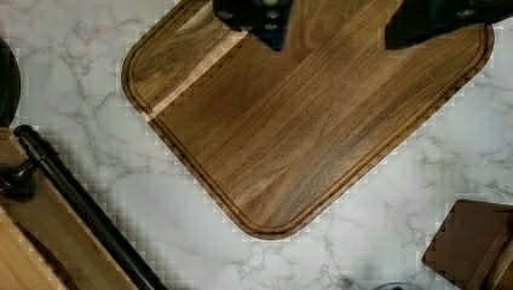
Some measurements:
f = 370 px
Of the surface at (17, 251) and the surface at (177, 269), the surface at (17, 251) is higher.
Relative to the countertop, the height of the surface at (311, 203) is 0.016 metres.
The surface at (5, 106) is 0.033 metres above the countertop.
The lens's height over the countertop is 0.465 metres.
